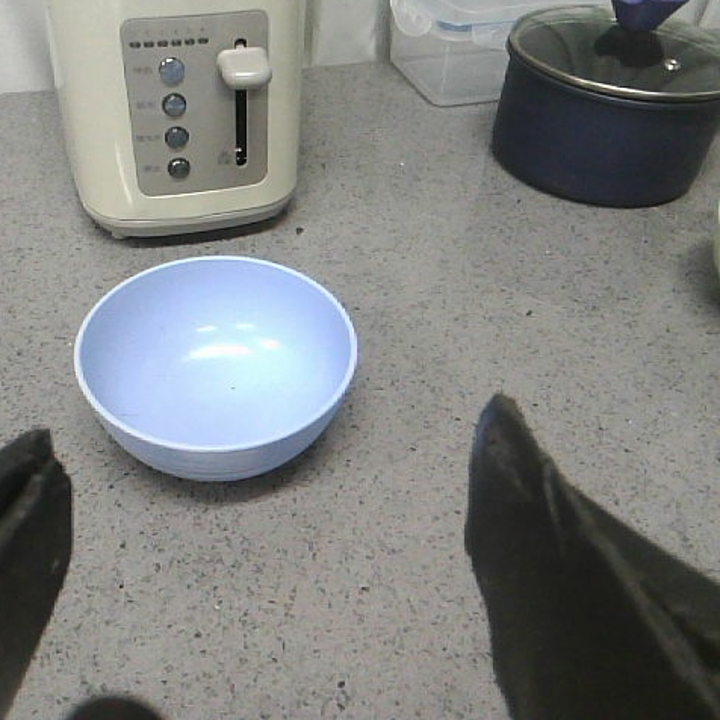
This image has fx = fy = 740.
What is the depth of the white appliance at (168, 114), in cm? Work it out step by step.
True span ≈ 14.5 cm
Endpoints: (62, 114), (298, 114)
Span in the image = 298 - 62 = 236 px
Depth = focal length × true span / span in the image = 740 × 14.5 / 236 = 45.5 cm
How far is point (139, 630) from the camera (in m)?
0.307
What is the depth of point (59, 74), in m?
0.459
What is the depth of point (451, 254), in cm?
50.4
